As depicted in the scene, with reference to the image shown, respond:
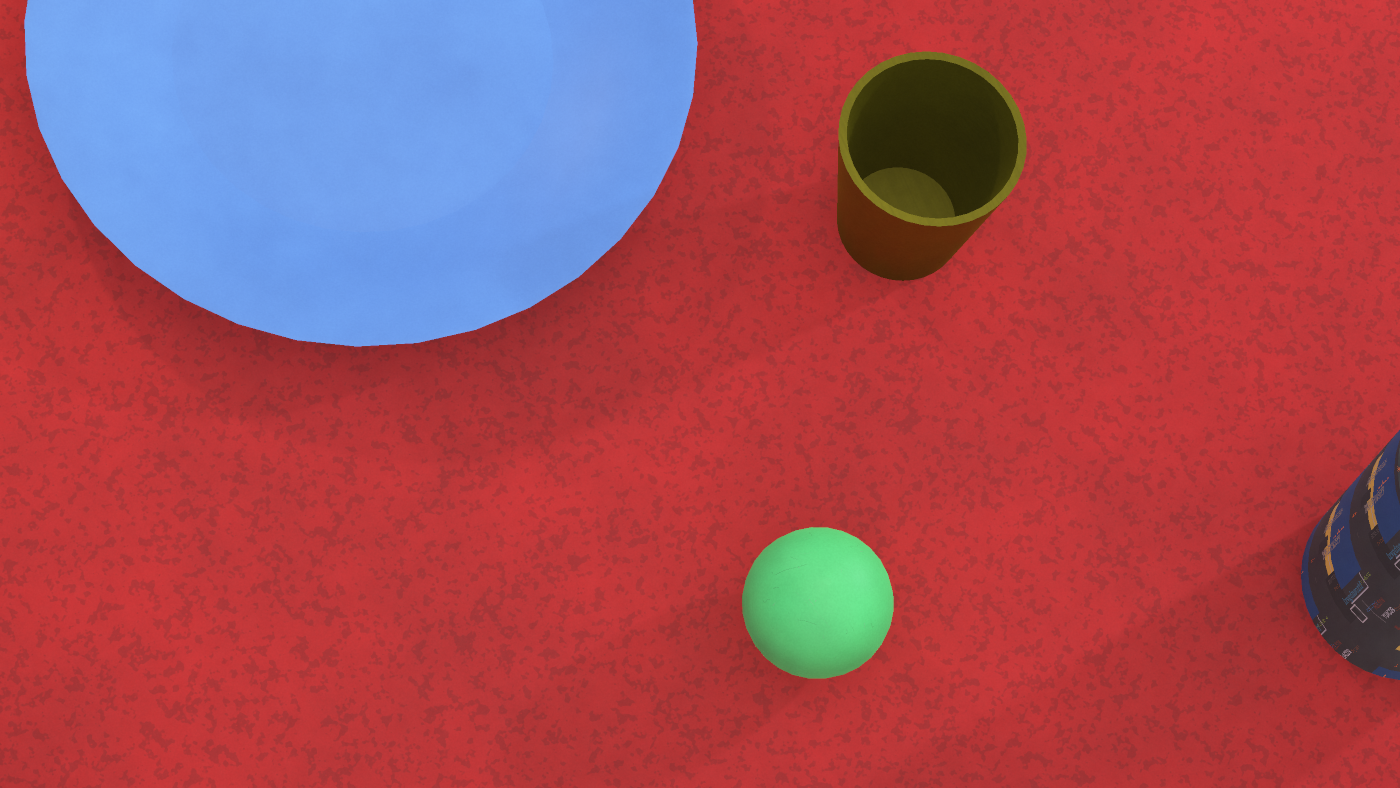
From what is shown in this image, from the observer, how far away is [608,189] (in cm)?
126.8

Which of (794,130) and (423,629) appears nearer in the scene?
(423,629)

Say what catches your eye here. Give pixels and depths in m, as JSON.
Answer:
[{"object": "cup", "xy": [923, 161], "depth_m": 1.292}]

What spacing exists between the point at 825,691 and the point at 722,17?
0.27 m

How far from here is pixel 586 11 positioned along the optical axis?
1302 mm

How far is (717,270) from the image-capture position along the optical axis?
4.205 feet

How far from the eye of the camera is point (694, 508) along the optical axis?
4.101 feet

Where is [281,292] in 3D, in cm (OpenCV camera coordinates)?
(-15.0, -3.6, 124.4)

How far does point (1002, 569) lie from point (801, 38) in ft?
0.72

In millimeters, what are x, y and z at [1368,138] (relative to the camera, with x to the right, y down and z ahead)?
(256, -98, 1326)

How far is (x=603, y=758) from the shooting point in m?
1.22

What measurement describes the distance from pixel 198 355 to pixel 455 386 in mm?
93

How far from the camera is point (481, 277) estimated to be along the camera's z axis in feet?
4.11

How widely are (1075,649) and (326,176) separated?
1.061ft

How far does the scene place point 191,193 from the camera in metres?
1.26

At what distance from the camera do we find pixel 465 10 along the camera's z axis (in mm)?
1303
